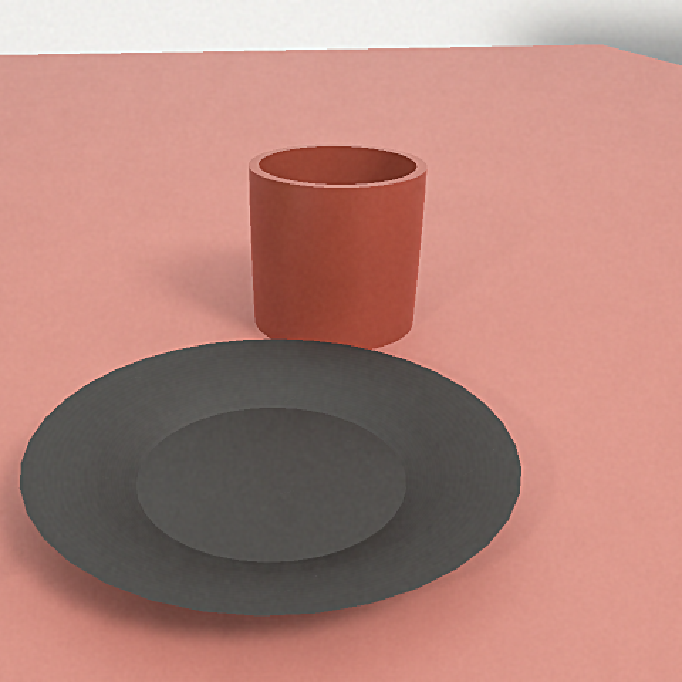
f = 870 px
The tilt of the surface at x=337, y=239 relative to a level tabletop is 89 deg.
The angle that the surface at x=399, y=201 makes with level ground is 90 deg.
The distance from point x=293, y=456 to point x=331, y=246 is 10 cm.
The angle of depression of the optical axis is 25 deg.
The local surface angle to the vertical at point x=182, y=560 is 67 deg.
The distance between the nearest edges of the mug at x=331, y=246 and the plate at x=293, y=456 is 2 cm.
